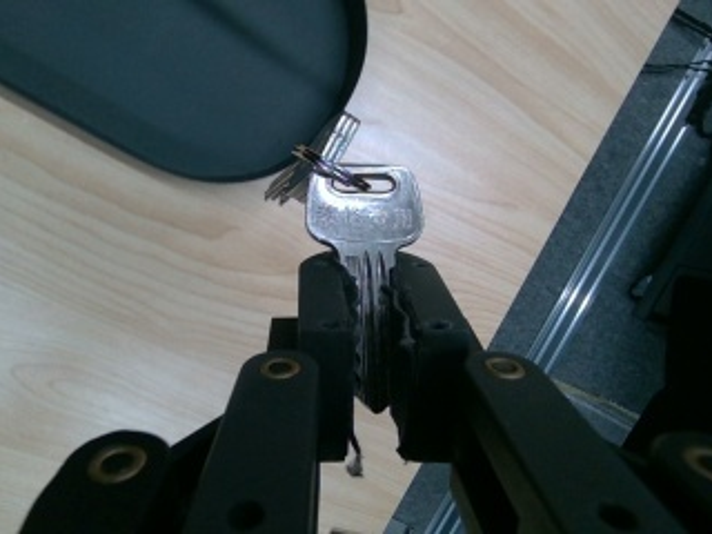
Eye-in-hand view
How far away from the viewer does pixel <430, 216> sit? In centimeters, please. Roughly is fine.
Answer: 31 cm.
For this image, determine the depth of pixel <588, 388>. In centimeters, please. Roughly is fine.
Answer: 124 cm.
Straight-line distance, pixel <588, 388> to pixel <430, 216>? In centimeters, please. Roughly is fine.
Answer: 111 cm.
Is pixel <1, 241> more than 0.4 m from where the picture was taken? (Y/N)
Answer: N.
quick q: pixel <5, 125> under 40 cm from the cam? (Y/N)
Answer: Y.
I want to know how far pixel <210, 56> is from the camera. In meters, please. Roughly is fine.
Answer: 0.25 m.
